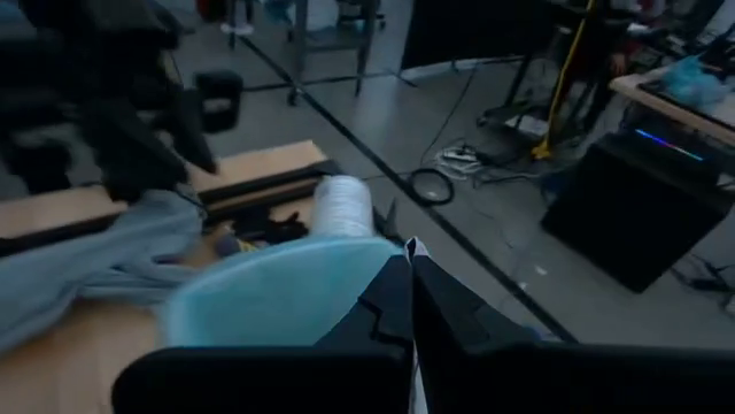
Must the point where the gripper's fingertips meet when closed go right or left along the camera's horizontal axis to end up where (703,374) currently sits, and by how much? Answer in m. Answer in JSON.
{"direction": "right", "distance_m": 0.021}

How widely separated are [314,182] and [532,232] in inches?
64.41

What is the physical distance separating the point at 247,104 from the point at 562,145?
219.2cm

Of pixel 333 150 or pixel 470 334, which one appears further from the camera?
pixel 333 150

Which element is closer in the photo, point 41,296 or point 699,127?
point 41,296

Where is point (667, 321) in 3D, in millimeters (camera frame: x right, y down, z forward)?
(1421, 537, 1763)

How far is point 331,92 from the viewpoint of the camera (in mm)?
2830

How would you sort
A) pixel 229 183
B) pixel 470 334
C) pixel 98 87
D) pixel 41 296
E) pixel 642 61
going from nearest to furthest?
pixel 470 334
pixel 98 87
pixel 41 296
pixel 229 183
pixel 642 61

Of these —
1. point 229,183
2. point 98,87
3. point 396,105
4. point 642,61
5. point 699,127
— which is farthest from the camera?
point 396,105

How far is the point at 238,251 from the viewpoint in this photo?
591 mm

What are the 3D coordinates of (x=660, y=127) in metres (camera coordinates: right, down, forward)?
(1.591, -0.448, 2.021)

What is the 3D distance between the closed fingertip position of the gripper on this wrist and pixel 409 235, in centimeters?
174.5

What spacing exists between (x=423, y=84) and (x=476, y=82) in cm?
60.3

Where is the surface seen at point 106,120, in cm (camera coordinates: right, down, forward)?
(-19.4, -6.5, 27.2)

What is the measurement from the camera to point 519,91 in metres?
3.124

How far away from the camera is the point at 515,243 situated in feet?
6.457

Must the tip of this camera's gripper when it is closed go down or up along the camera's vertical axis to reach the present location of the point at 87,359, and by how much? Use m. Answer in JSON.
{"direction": "down", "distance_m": 0.172}

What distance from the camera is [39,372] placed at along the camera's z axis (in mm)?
447

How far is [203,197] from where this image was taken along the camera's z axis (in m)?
0.696

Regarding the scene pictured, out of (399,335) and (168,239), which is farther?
(168,239)

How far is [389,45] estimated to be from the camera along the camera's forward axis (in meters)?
3.696

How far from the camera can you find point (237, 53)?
10.028 feet

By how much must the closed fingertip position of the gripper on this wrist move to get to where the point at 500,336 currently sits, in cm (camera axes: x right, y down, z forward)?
(1.1, 0.3, -4.8)

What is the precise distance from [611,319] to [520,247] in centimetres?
50.8

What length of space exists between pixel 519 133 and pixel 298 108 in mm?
1520

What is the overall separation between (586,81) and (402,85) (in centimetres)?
138.7

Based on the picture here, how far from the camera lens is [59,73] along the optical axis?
30.9 centimetres
